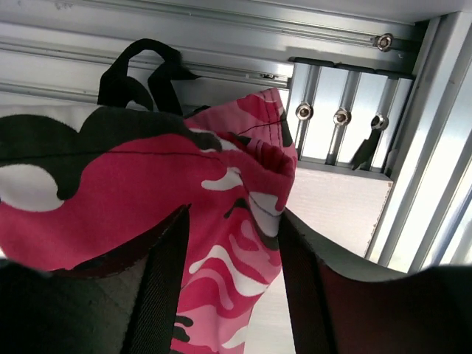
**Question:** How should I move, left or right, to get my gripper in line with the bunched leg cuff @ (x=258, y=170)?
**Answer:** Right

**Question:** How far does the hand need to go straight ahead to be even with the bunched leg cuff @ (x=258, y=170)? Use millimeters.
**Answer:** 13 mm

